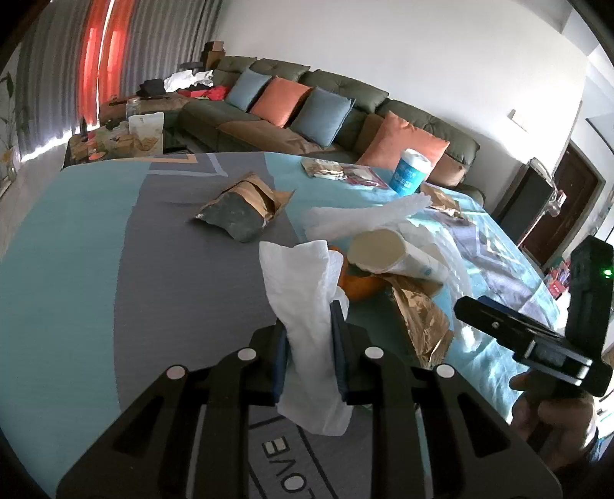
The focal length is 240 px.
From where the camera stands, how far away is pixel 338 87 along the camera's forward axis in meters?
1.454

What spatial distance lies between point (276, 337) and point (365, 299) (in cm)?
11.9

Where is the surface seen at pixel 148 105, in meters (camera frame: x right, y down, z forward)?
(-1.468, -1.317, 1.480)

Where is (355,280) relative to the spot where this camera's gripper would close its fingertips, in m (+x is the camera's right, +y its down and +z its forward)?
(0.035, -0.012, 0.043)

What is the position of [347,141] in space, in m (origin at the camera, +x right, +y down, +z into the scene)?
(0.258, -0.724, 1.456)

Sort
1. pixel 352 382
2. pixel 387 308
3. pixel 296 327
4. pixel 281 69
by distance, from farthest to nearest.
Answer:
1. pixel 281 69
2. pixel 387 308
3. pixel 296 327
4. pixel 352 382

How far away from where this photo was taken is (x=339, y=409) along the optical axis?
0.088 metres

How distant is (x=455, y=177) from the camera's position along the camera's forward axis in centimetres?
113.8

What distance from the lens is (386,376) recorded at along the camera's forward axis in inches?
2.47

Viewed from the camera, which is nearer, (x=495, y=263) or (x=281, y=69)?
(x=495, y=263)

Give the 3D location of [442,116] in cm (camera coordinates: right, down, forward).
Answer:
(95.0, -94.5, 129.2)

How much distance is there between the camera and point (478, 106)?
1.086 m

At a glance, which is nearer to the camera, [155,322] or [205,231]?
[155,322]

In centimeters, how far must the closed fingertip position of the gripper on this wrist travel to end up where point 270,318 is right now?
3.9

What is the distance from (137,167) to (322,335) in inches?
11.91

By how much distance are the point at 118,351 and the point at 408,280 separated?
203mm

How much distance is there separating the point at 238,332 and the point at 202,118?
1.952 metres

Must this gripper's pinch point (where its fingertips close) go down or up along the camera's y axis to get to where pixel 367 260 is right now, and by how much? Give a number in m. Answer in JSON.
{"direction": "up", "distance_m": 0.027}

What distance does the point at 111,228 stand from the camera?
6.25 inches

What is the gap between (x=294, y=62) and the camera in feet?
5.981

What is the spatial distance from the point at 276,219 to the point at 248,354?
173 mm

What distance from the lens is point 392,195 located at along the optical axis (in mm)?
368

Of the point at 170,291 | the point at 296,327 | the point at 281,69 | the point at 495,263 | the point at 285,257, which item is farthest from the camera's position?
the point at 281,69

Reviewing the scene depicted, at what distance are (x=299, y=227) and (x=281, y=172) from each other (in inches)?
4.43

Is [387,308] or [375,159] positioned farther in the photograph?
[375,159]

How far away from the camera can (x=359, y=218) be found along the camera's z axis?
185 mm

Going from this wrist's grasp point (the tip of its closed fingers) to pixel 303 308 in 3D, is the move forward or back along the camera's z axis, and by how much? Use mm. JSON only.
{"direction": "back", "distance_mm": 30}
